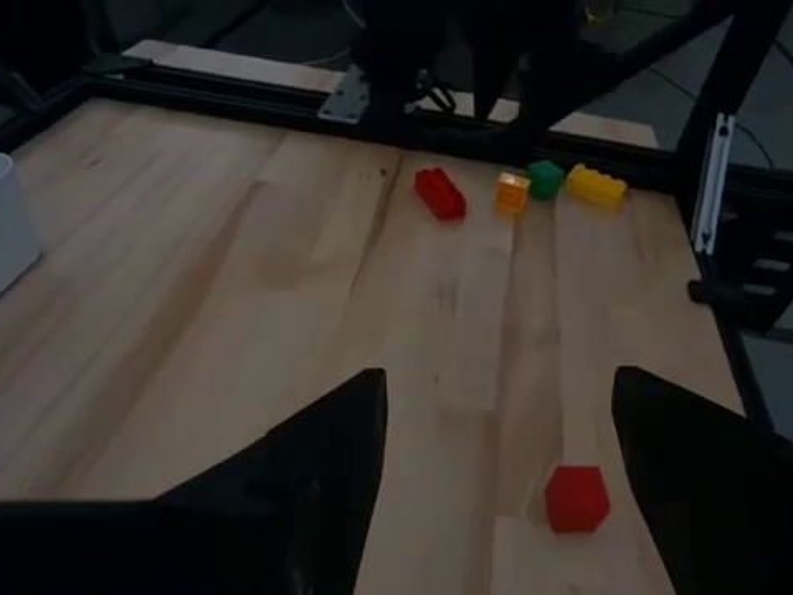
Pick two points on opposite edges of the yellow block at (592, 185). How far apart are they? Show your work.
True size ~ 6.7 cm
Opposite edges: (568, 176), (623, 198)
Size in pixels = sqrt((623 - 568)**2 + (198 - 176)**2) = 59 px
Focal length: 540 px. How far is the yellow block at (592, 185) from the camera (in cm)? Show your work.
Distance from the camera = focal length * true size / size in pixels = 540 * 6.7 / 59 = 61.3 cm
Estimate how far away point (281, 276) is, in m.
0.47
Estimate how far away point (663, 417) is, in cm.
8.4
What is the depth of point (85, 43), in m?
2.08
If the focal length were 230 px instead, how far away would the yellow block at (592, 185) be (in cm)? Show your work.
Distance from the camera = focal length * true size / size in pixels = 230 * 6.7 / 59 = 26.1 cm
